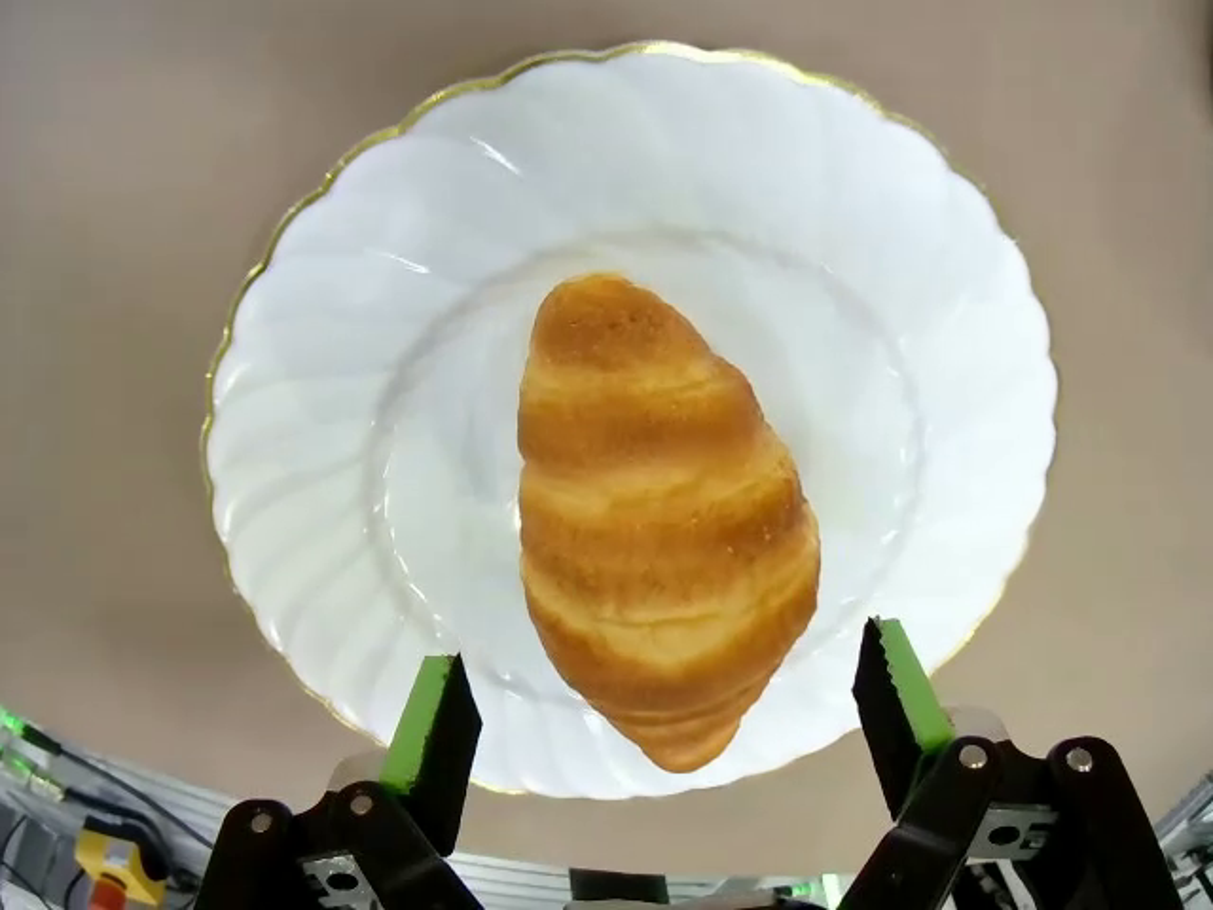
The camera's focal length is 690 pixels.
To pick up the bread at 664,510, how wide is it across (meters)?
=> 0.066 meters
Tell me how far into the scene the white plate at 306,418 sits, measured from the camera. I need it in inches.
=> 5.7 inches
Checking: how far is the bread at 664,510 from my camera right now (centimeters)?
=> 13.0 centimeters
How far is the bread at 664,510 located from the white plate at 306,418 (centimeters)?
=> 8.3 centimeters
